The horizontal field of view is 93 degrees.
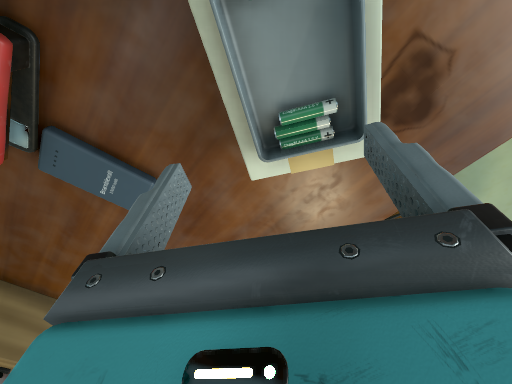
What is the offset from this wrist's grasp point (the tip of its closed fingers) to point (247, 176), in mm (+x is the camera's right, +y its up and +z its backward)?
(-19, 0, -170)

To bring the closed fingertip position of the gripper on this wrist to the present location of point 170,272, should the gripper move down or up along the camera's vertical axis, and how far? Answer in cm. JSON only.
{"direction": "down", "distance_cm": 4.2}

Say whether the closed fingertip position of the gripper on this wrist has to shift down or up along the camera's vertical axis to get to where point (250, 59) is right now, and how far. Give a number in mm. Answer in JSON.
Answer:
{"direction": "up", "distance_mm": 74}

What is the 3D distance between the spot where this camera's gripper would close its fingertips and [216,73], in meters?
0.09

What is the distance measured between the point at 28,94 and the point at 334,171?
35.5cm

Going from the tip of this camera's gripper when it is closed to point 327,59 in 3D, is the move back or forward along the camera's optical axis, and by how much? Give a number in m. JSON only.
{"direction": "forward", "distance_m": 0.021}

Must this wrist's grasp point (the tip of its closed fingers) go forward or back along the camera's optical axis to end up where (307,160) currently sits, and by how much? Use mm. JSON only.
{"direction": "forward", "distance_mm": 73}

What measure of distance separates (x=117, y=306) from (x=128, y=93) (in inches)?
10.42

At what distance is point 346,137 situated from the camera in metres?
0.19

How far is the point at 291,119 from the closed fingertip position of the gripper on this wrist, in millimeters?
54

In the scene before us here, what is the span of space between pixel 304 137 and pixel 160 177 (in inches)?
4.50

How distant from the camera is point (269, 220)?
0.37m

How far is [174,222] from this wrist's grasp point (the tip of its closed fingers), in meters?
0.07

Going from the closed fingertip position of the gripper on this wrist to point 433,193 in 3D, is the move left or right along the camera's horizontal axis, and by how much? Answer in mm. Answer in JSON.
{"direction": "right", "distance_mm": 51}

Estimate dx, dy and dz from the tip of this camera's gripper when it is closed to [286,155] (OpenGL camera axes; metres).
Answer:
(0.017, 0.009, -0.047)

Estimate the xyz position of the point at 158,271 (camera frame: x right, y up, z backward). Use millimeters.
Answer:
(-27, -22, -67)

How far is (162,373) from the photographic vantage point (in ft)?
0.15

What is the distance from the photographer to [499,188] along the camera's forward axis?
3.719ft

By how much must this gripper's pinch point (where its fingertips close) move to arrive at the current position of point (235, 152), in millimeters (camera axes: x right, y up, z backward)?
(-33, 28, -150)

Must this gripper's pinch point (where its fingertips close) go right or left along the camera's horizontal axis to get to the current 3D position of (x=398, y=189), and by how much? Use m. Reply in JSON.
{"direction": "right", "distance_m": 0.051}
